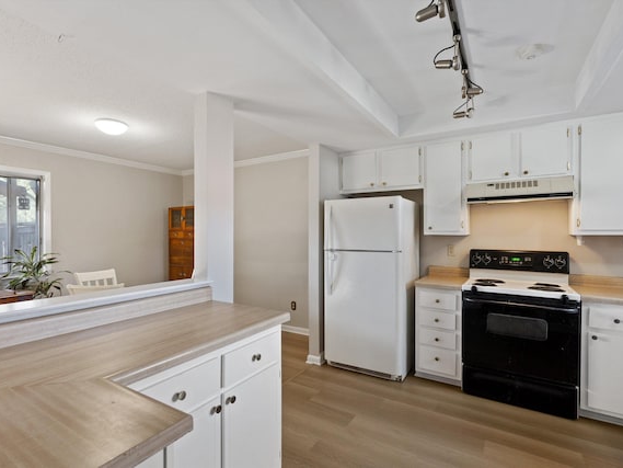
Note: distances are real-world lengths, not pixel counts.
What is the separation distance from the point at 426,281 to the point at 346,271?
728 millimetres

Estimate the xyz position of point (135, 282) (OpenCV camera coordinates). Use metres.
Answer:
(-2.53, 0.69, 4.75)

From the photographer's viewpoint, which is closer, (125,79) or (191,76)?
(191,76)

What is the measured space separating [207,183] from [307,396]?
1.86m

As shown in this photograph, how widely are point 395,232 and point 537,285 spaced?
1196 millimetres

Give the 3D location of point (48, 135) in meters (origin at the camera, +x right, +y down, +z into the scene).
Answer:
(-2.67, -1.00, 3.35)

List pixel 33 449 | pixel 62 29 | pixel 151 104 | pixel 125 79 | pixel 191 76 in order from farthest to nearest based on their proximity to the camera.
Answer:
pixel 151 104 → pixel 125 79 → pixel 191 76 → pixel 62 29 → pixel 33 449

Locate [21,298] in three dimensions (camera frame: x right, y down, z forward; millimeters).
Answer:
(-2577, 575, 2922)

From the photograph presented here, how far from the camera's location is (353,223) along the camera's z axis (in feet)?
10.2

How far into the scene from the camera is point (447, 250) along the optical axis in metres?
3.40

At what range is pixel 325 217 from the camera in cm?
323

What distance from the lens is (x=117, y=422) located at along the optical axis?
0.72 meters

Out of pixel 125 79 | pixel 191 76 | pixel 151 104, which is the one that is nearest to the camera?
pixel 191 76

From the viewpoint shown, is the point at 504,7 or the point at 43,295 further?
the point at 43,295

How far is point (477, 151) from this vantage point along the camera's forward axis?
9.74 feet

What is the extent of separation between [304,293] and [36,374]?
11.0ft

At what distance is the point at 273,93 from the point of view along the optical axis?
209 centimetres

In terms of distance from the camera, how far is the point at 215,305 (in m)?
1.88

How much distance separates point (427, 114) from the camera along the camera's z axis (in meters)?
2.94

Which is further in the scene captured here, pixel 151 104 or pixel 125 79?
pixel 151 104

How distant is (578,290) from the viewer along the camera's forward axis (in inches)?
102

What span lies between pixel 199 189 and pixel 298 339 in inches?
104

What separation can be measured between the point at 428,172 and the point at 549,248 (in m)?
1.21
